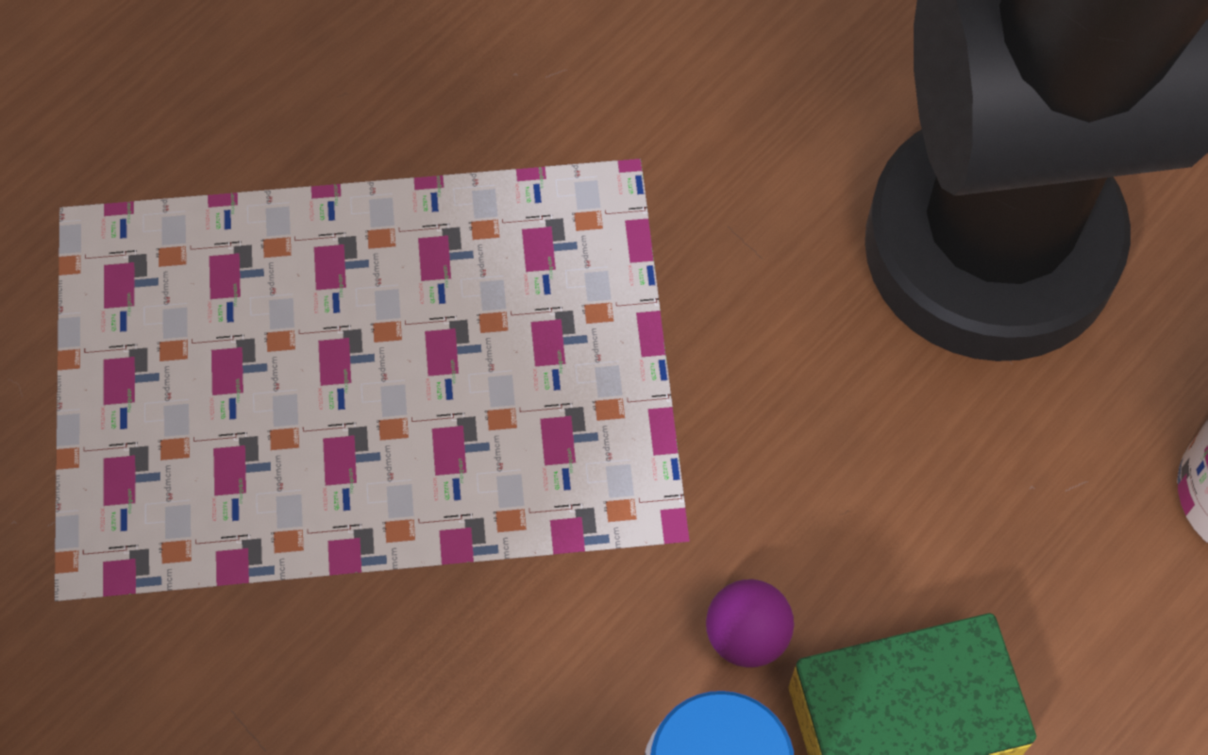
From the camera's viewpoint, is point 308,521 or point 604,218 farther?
point 604,218

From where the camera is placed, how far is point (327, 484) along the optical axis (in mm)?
945

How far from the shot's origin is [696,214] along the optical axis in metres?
1.008

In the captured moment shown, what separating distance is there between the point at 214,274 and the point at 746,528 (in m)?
0.295

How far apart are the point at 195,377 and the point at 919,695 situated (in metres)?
0.379

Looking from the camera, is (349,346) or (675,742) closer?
(675,742)

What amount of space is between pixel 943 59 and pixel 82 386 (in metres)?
0.440

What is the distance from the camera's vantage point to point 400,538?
0.934 m

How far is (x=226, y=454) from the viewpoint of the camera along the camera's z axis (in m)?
0.951

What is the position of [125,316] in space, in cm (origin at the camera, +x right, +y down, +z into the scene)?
(-23.7, -3.0, 98.1)

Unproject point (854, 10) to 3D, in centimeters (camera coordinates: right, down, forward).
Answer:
(13.4, -19.6, 106.1)

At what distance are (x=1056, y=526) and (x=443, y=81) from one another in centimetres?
38.8

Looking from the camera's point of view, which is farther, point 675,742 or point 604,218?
point 604,218

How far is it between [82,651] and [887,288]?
42.0 cm

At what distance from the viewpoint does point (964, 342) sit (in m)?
0.960

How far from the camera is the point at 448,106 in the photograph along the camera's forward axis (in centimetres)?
103.4

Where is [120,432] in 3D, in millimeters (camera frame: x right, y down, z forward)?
(-233, 27, 955)

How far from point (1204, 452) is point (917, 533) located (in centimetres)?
13.6

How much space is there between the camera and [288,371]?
3.182 ft

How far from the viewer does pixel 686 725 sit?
29.95 inches

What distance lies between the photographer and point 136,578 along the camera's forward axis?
0.925m

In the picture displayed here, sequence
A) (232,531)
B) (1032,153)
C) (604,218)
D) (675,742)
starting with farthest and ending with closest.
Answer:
1. (604,218)
2. (232,531)
3. (1032,153)
4. (675,742)

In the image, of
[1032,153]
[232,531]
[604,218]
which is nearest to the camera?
[1032,153]
